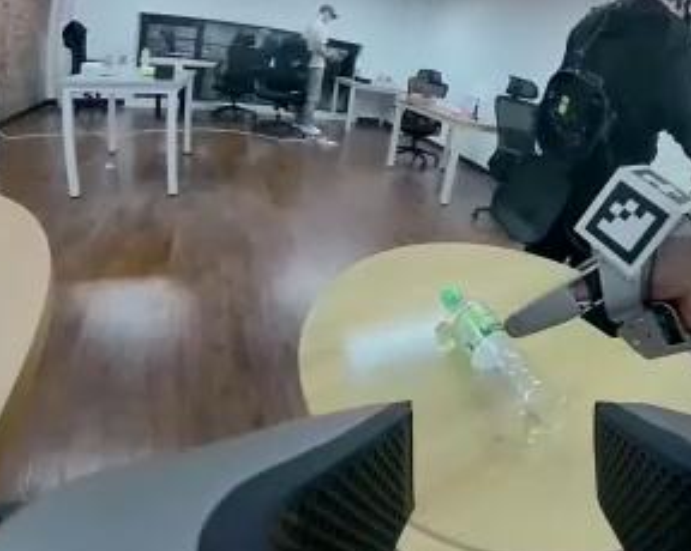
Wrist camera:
[request] Estimate the distance from the camera to point (226, 341). Give it in cm. Number only.
[reply] 145
[request] Estimate how far from the lens point (469, 238) is. Give it in cm. Number only.
[reply] 238
[request] I'd like the distance from the camera to point (272, 113). Give it in cm. Number only.
[reply] 511
[request] Give an estimate of the distance between point (435, 233) and point (550, 303). Give it in cm. Number only.
[reply] 217
